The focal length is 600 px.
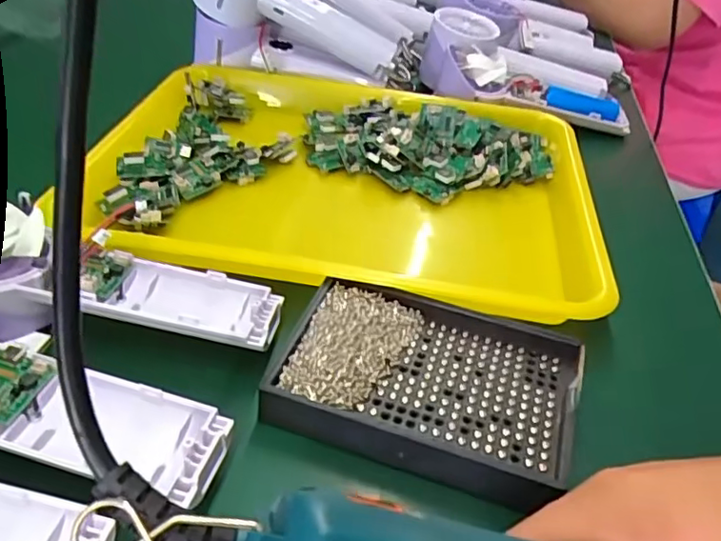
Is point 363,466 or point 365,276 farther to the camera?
point 365,276

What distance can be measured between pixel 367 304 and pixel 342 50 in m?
0.27

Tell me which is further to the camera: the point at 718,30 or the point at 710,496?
the point at 718,30

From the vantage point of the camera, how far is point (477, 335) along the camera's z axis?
31.0cm

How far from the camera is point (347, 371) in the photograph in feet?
0.92

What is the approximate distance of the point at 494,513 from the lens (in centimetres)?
25.5

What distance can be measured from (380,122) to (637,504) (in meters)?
0.35

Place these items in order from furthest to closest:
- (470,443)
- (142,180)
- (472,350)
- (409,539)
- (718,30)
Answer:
(718,30)
(142,180)
(472,350)
(470,443)
(409,539)

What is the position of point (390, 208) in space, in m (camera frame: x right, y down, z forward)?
(0.022, -0.044, 0.424)

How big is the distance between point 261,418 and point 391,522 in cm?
14.6

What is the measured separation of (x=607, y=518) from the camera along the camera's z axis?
180mm

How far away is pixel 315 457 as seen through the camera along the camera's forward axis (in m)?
0.27

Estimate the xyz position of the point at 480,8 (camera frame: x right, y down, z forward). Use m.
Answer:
(0.117, -0.256, 0.582)

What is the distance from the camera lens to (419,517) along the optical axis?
151 mm

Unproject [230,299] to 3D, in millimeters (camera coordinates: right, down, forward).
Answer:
(-68, 15, 312)

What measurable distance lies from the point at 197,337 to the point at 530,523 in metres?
0.17

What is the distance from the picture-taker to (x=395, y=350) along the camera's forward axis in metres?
0.30

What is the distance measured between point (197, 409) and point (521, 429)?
14.2cm

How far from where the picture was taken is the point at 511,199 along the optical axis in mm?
438

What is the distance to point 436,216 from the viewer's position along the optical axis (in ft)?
1.35

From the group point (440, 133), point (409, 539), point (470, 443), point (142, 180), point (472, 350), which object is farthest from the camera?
point (440, 133)

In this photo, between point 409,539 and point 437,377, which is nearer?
point 409,539
